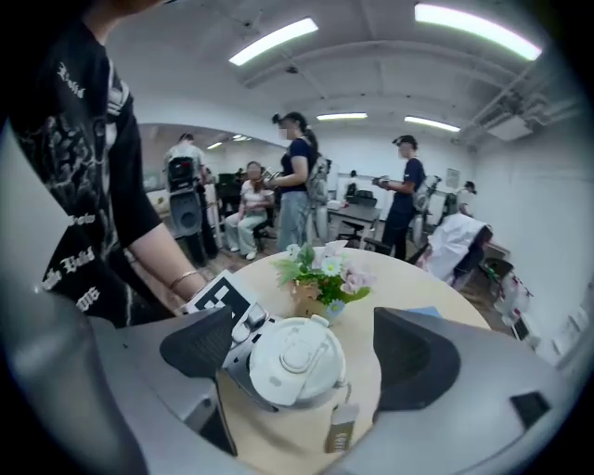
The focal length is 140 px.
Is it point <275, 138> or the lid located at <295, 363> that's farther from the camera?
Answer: Point <275, 138>
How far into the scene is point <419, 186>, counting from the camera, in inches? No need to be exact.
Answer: 43 inches
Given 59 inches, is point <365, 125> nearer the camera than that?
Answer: No
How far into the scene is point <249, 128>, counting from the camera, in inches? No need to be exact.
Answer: 112 inches
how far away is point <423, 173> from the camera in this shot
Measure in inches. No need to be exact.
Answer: 41 inches
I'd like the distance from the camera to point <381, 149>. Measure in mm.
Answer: 3490 millimeters
